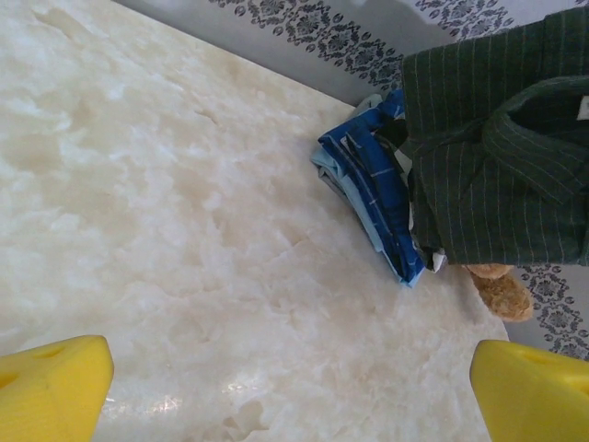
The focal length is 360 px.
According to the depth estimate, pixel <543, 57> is 28.5 cm from the camera.
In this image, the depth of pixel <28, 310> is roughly 24.1 cm.
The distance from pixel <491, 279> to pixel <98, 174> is 56.4 cm.
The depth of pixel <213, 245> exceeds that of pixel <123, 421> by 9.8 cm.
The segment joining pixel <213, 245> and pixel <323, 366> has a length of 17.2 cm.
